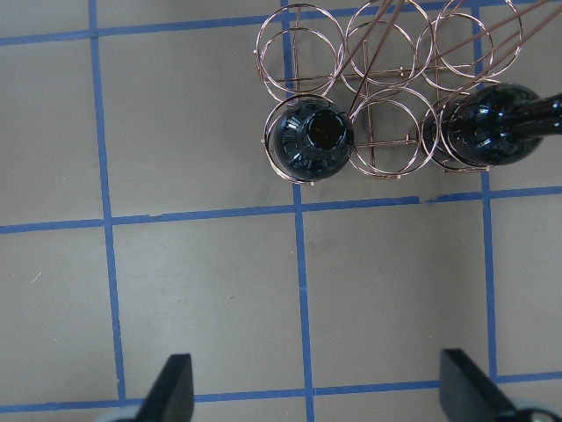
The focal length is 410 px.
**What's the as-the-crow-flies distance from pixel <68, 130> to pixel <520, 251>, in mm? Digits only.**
598

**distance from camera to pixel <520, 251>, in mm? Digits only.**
517

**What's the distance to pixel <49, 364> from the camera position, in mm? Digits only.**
532

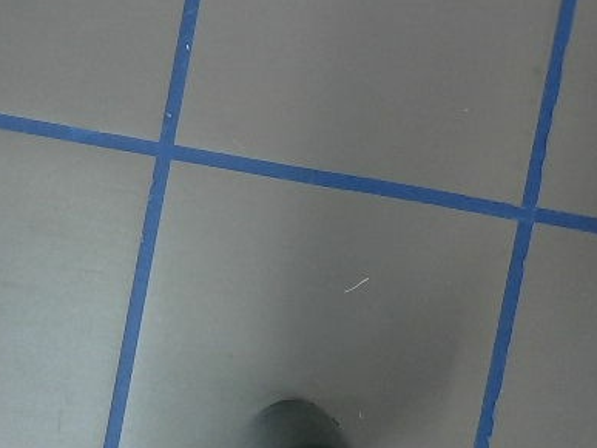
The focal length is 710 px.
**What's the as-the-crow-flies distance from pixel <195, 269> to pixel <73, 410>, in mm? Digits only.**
130

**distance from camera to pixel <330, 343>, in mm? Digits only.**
489

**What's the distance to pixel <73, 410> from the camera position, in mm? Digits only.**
478

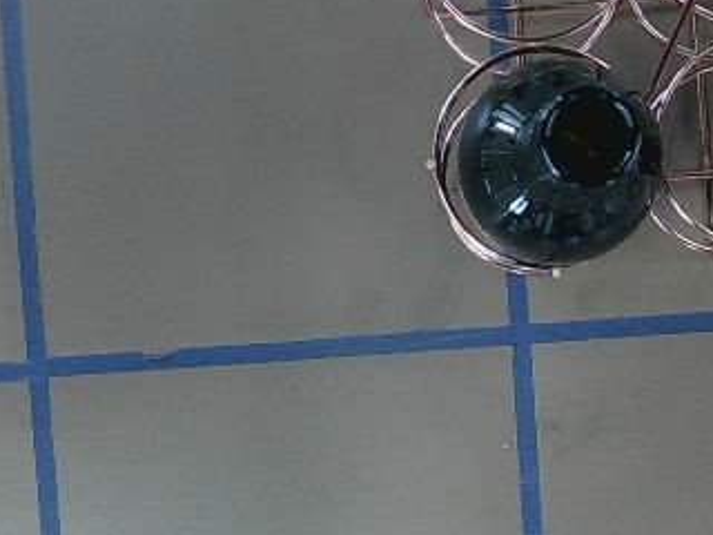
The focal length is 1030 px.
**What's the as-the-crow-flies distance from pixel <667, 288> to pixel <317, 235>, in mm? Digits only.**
178

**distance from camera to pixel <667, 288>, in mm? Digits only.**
503

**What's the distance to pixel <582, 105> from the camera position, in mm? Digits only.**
258

